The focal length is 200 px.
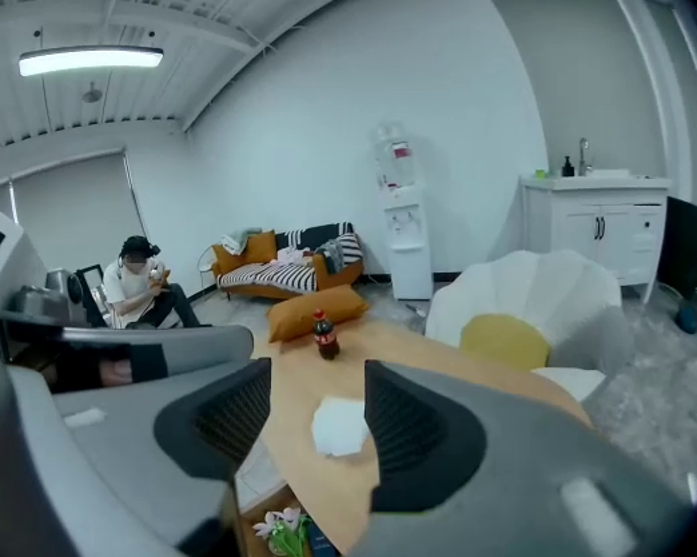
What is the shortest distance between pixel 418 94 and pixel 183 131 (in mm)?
3329

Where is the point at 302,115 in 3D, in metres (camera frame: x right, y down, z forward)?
(-0.383, -1.515, 1.502)

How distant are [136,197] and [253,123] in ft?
6.232

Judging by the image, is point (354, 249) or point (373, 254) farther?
point (373, 254)

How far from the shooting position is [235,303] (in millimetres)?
2211

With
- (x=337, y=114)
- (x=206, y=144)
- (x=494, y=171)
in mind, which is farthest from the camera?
(x=206, y=144)

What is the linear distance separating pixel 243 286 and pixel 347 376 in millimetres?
1771

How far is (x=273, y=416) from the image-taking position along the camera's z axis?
1.359ft

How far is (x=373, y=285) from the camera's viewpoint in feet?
6.434

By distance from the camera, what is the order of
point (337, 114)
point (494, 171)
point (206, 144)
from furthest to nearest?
1. point (206, 144)
2. point (337, 114)
3. point (494, 171)

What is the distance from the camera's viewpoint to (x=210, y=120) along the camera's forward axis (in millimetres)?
1860

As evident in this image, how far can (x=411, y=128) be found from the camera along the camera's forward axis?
1.286 metres

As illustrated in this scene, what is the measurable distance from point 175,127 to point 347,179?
2.968m

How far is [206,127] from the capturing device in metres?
1.927

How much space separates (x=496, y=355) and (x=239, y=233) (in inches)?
99.16

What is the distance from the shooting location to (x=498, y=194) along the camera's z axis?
1.262m

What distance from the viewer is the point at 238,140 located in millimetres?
1856

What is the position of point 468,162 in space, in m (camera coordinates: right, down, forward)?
(0.892, -0.811, 1.252)

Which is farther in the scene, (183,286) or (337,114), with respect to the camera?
(183,286)

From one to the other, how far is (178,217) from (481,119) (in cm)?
361.3

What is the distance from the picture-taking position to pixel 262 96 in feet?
4.950

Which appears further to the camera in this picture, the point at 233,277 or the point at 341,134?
the point at 233,277

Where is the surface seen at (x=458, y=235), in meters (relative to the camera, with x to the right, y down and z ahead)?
(0.883, -0.324, 1.521)
